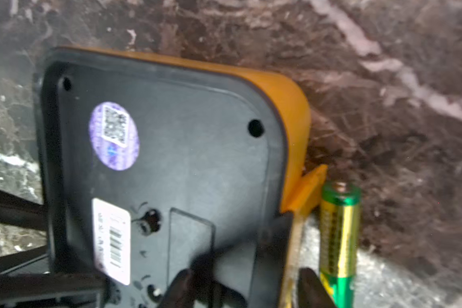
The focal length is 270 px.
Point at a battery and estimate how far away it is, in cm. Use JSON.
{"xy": [339, 246], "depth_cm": 9.7}
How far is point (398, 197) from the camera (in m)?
0.098
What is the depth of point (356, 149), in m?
0.100
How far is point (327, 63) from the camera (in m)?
0.098
